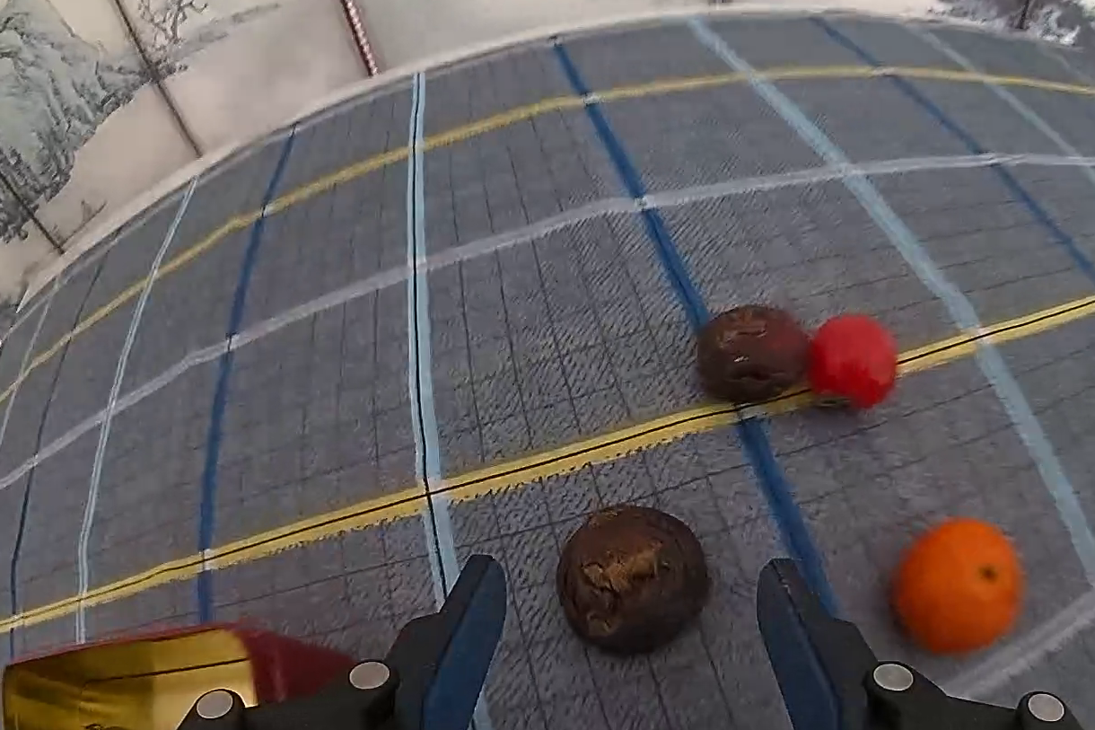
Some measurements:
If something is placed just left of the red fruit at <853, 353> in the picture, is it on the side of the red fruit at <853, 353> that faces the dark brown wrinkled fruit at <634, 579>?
Yes

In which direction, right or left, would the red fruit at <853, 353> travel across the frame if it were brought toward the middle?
Left

